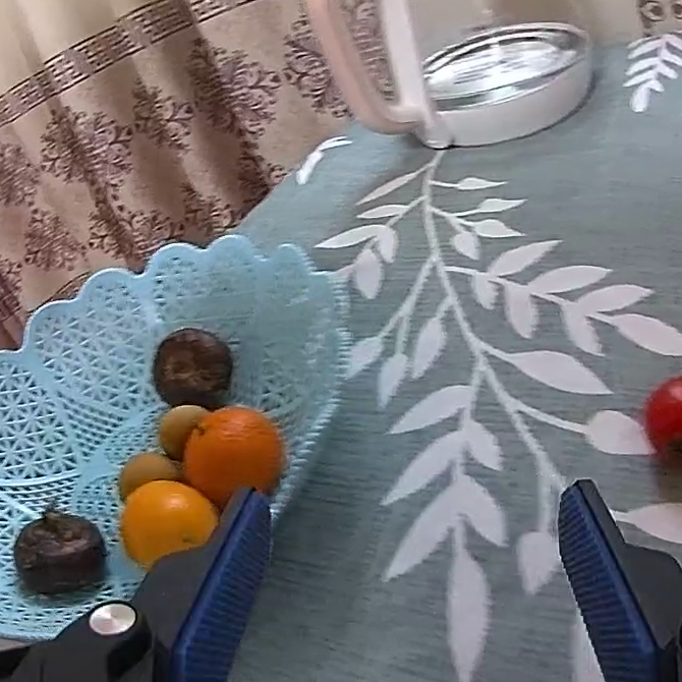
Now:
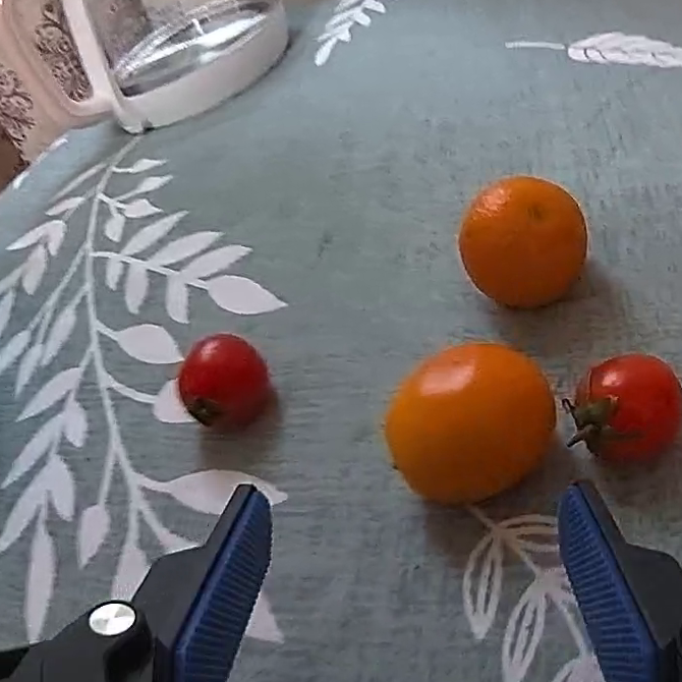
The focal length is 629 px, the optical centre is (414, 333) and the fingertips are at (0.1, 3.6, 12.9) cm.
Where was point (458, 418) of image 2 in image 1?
out of view
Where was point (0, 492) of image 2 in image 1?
[381, 509]
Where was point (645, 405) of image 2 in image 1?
out of view
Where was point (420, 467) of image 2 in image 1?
out of view
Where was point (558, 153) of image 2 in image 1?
out of view
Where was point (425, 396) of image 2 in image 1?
out of view
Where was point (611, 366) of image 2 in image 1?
out of view
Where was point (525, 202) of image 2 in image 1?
out of view
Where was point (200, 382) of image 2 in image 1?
[677, 419]
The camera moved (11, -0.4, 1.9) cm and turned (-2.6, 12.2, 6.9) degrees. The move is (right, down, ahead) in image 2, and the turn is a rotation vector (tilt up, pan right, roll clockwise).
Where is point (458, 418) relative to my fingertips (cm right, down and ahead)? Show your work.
Same point in image 1: out of view, so can't triangulate
Depth by eye ≈ 14.1 cm
Right of the camera = (x - centre x) × depth / focal length = (458 - 414) × 14.1 / 629 = 1.0 cm
Down from the camera = (y - centre y) × depth / focal length = (418 - 333) × 14.1 / 629 = 1.9 cm
From the fingertips = (right, down, depth) - fingertips = (1.0, 1.9, 14.1) - (0.1, 3.6, 12.9) = (0.9, -1.7, 1.2) cm
If I closed now, would that point be between the fingertips? no
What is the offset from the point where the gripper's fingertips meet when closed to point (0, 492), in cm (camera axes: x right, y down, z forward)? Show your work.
Same point in image 1: (381, 509)
Lens distortion: too large to triangulate
Depth by eye ≈ 20.2 cm
Right of the camera ≈ -16.3 cm
Down from the camera ≈ 6.2 cm
From the fingertips = (right, down, depth) - fingertips = (-16.3, 6.2, 20.2) - (0.1, 3.6, 12.9) = (-16.4, 2.6, 7.3) cm
If I closed now, would that point be between the fingertips? no
